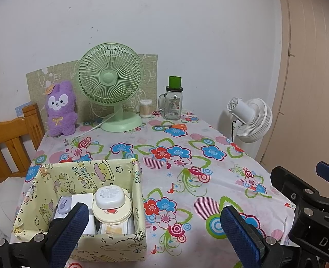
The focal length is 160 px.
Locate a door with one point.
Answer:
(320, 82)

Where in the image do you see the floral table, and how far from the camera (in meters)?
(178,180), 0.370 meters

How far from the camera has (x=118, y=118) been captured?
61.5cm

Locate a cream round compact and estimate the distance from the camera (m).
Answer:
(113, 212), 0.232 m

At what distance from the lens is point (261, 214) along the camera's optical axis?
27.7 centimetres

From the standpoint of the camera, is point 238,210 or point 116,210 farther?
point 238,210

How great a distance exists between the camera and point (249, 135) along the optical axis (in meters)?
0.809

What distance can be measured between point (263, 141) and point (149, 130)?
1.194 metres

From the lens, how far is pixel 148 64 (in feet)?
2.243

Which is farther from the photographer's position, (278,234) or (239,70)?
(239,70)

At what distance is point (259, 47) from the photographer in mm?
856

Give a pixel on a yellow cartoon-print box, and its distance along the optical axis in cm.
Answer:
(111, 248), 14.7 cm

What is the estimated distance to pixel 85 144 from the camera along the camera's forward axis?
48.4 centimetres

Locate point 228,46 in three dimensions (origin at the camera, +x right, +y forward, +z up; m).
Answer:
(0.376, 0.778, 0.525)

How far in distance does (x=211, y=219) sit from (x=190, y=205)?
0.183ft

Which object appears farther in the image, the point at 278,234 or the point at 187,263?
the point at 278,234

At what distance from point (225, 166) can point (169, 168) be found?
0.162 metres

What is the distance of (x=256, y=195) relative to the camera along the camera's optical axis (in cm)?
32.5

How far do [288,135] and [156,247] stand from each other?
1329mm

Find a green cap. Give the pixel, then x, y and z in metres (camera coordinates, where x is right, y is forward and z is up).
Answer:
(175,82), at (0.045, 0.627, 0.211)

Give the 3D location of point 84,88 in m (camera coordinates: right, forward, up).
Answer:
(-0.254, 0.459, 0.157)

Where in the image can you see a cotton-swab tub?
[146,108]

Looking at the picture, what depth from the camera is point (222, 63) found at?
2.686 ft
